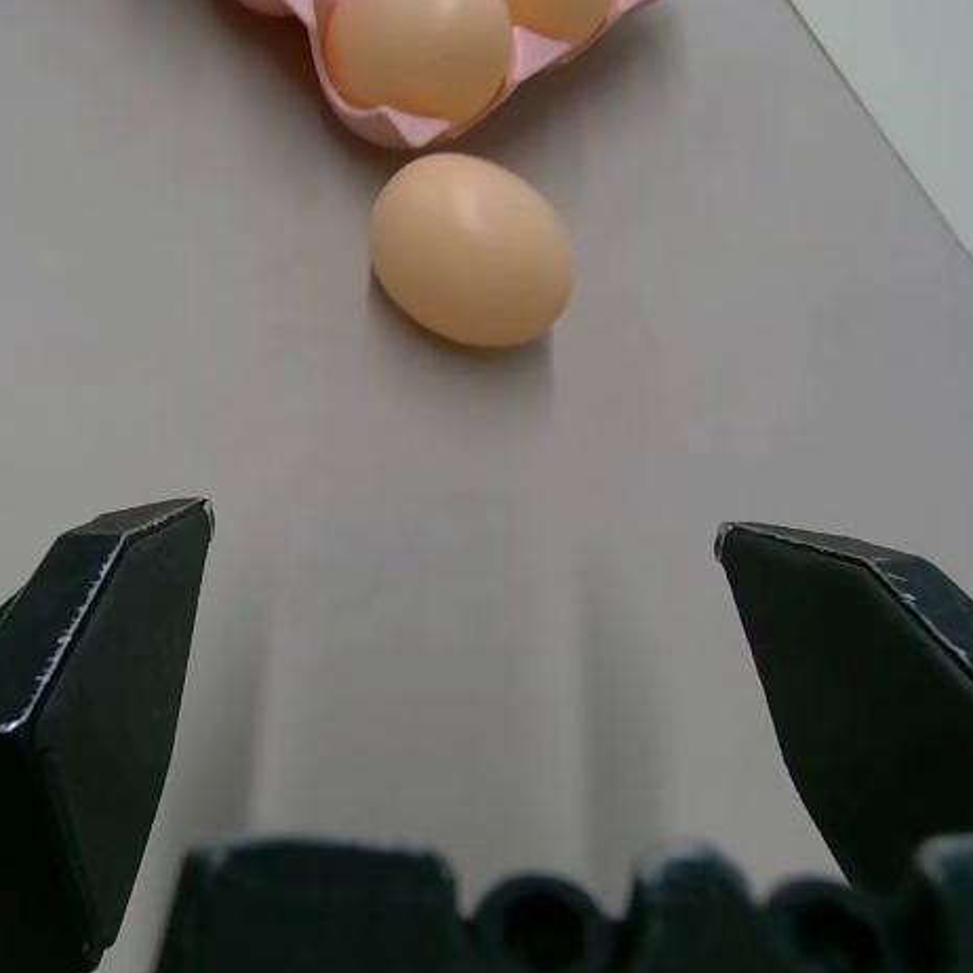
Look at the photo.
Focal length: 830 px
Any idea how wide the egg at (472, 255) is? Looks like 43 mm.
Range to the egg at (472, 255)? It's about 167 mm away.
